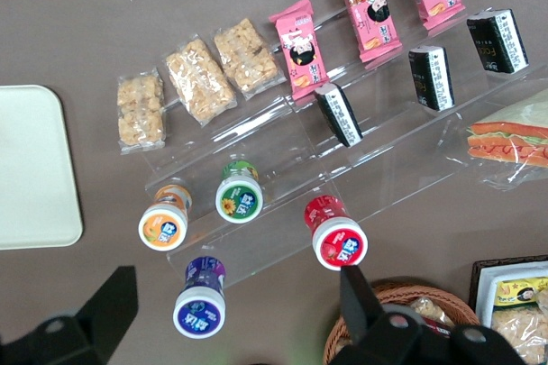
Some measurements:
Measured from the fingertips, the green-rimmed label is 25.0 cm away.
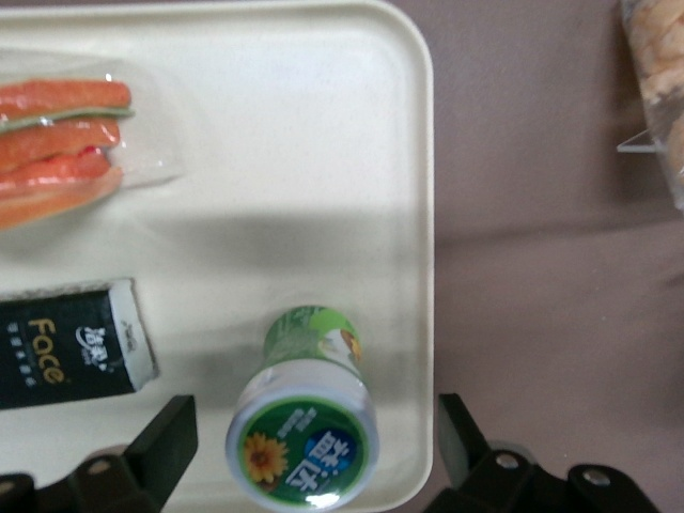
Measured from the fingertips, the green gum at pixel (307, 423) is 1.5 cm away.
